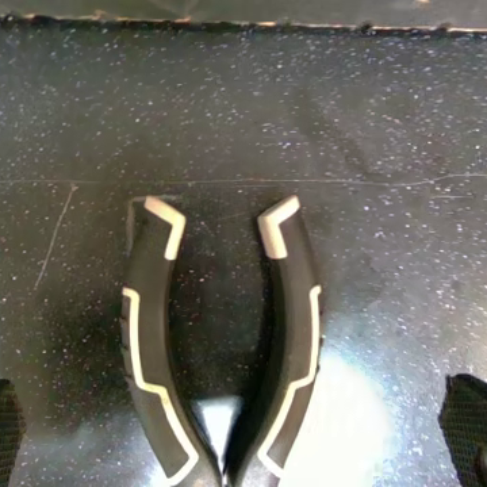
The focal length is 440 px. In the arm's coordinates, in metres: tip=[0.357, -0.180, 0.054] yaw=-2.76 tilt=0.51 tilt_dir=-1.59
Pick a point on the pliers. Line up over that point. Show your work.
Pliers: at (148, 337)
Where the gripper would land: (204, 360)
Offset right in the image ≈ -0.017 m
Offset up in the image ≈ 0.010 m
Image right, in the arm's axes = (cos(yaw), sin(yaw)) = (cos(-2.76), sin(-2.76)) = (-0.928, -0.372)
Image up, in the arm's axes = (-sin(yaw), cos(yaw)) = (0.372, -0.928)
Move = offset right × image right + offset up × image up = -0.017 × (-0.928, -0.372) + 0.010 × (0.372, -0.928) = (0.019, -0.003) m
Goal = tip + move = (0.357, -0.180) + (0.019, -0.003) = (0.376, -0.183) m
Distance to move = √(0.019² + (-0.003)²) = 0.019 m
Lined up before moving (within 0.02 m)? 0.019 < 0.02, so yes
